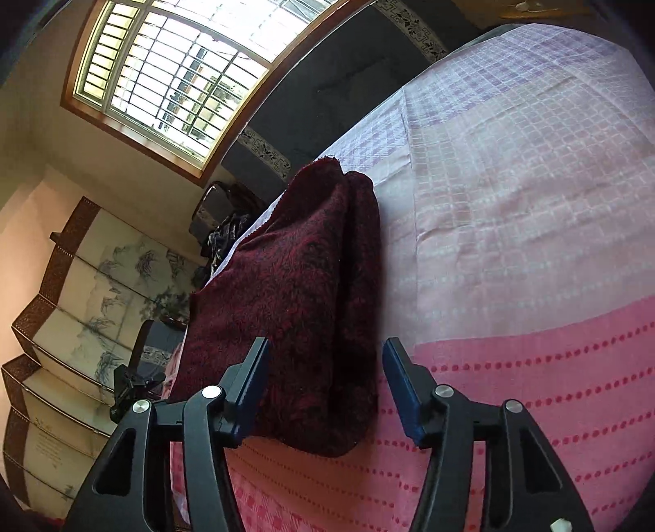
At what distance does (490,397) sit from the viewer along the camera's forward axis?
10.1 cm

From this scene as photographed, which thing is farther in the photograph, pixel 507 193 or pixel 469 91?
pixel 469 91

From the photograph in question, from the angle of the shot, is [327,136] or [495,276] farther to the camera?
[327,136]

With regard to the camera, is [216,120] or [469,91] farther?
[216,120]

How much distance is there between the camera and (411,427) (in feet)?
0.23

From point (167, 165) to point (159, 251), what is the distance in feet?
2.74

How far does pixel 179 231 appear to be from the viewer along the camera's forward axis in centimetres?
200.6

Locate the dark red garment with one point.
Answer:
(294, 286)

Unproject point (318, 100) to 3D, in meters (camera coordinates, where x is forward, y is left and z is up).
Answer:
(1.027, 0.038, 0.879)

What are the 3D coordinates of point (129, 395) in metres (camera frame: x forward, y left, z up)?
(0.350, 0.393, -0.232)

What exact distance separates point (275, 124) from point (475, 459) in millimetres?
1468

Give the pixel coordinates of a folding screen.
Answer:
(82,307)

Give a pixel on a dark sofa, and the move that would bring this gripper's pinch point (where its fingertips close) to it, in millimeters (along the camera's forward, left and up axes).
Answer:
[327,82], offset (814, -5, 977)

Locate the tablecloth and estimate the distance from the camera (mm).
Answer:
(511,245), 128 mm

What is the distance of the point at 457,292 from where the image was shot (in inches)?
5.82

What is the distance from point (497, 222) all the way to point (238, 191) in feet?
5.74

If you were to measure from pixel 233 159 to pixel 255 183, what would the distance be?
21.1cm

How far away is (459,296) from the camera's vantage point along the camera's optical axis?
0.479ft

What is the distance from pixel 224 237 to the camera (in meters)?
1.23

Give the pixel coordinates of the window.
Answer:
[172, 69]

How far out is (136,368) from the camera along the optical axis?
1384mm

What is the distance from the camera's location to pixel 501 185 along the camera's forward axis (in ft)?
0.49
